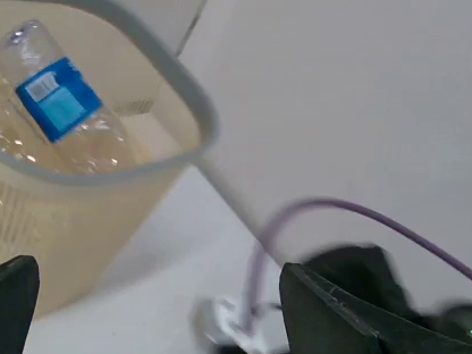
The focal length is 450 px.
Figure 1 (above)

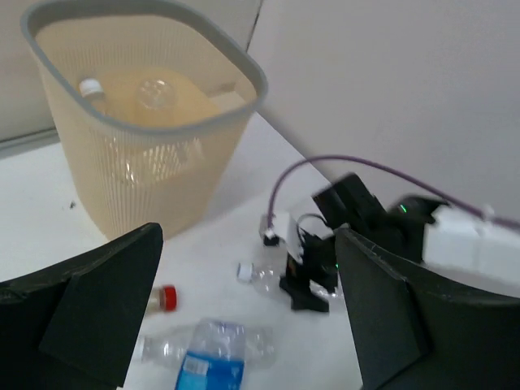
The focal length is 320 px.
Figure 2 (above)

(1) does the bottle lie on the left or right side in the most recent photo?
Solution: left
